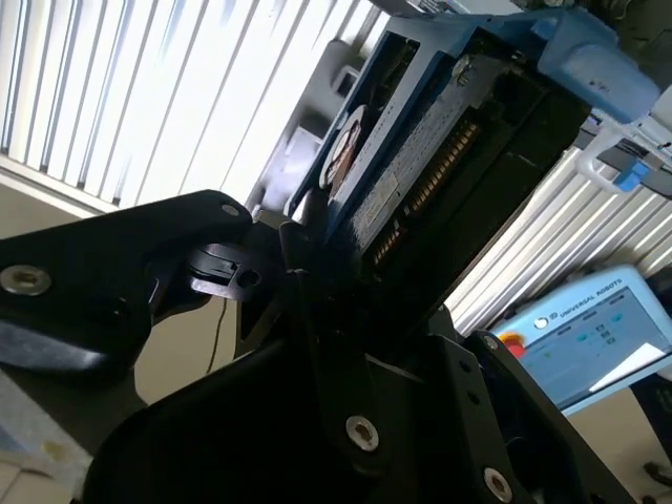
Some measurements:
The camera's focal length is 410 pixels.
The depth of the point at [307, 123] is 16.1 inches.
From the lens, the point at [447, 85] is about 3.9 inches away.
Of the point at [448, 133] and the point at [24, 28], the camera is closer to the point at [448, 133].
